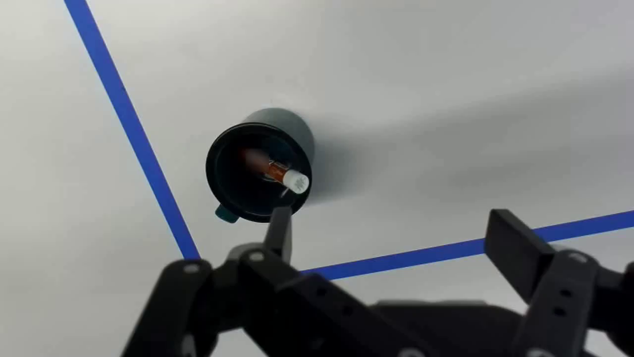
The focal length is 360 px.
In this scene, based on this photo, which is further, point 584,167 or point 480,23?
point 584,167

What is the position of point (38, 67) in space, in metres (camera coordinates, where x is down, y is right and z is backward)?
(-0.129, -0.322, -0.417)

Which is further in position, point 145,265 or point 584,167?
point 145,265

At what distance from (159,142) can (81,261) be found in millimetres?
236

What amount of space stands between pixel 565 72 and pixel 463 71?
105mm

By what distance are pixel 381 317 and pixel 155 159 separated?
17.17 inches

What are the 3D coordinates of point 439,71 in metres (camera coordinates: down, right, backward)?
(-0.117, 0.129, -0.389)

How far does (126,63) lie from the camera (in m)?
0.409

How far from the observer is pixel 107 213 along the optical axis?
1.608ft

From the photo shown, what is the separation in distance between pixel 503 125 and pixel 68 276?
62.8 cm

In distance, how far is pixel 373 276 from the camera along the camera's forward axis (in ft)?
1.619

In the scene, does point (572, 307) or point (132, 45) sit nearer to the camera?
point (572, 307)

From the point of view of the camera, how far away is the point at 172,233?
1.629 feet

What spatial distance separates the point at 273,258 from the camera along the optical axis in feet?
0.378

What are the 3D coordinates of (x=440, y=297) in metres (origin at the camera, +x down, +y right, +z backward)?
(0.160, 0.165, -0.498)

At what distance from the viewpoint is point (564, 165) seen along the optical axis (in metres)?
0.421

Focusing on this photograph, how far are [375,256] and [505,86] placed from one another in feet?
0.838

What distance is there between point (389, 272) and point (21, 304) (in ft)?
1.866

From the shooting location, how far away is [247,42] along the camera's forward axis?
1.284 feet

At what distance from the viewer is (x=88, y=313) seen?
1.859ft

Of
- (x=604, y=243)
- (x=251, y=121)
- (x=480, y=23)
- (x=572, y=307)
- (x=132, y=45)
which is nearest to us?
(x=572, y=307)

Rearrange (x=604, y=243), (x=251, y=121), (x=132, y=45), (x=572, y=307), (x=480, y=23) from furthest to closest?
1. (x=604, y=243)
2. (x=132, y=45)
3. (x=480, y=23)
4. (x=251, y=121)
5. (x=572, y=307)

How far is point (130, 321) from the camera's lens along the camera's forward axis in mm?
568
